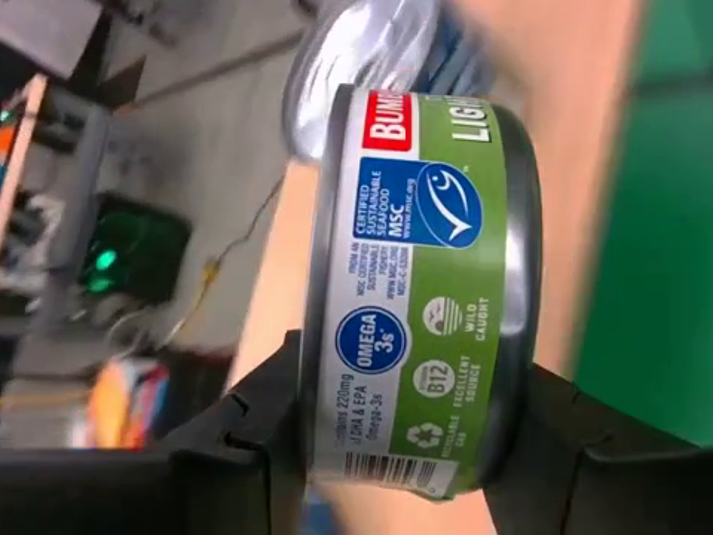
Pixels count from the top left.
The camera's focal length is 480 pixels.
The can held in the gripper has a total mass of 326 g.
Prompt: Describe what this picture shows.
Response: A black gripper holds a food can with a green and white label, seen sideways above a blurry wooden surface with a cluttered floor in the background.

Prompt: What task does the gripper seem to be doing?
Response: Holding a food can

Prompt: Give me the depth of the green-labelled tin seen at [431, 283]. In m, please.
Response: 0.07 m

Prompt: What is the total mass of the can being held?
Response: The can being held has a total mass of 326 g.

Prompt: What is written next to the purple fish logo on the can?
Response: The fish logo is blue and white, not purple; beside it is "Certified Sustainable Seafood MSC".

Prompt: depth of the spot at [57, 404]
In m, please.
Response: 2.74 m

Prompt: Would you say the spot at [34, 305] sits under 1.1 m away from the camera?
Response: No

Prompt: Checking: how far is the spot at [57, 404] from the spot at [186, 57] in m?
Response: 2.38 m

